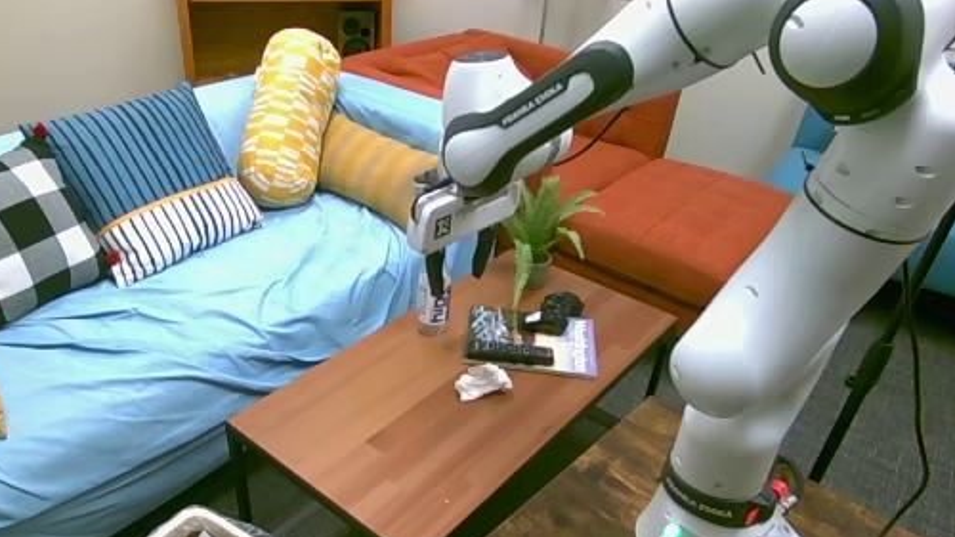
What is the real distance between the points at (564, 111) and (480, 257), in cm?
40.2
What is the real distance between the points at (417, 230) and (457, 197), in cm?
7.1
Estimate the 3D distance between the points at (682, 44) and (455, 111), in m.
0.319
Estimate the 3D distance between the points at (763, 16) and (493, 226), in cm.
51.4
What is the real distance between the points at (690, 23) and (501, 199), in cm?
43.5
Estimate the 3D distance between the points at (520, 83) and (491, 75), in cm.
3.6
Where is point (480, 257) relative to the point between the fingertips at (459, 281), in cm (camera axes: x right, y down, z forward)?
3.2, -3.8, 0.0
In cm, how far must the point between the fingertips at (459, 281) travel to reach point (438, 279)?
5.9
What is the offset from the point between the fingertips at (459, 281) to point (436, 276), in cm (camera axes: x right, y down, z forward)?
-3.9, -0.5, -4.9
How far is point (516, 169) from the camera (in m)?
0.891
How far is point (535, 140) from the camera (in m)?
0.825
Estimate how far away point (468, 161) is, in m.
0.879
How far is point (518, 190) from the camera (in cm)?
112.4
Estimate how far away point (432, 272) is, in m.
1.128
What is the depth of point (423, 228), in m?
1.033
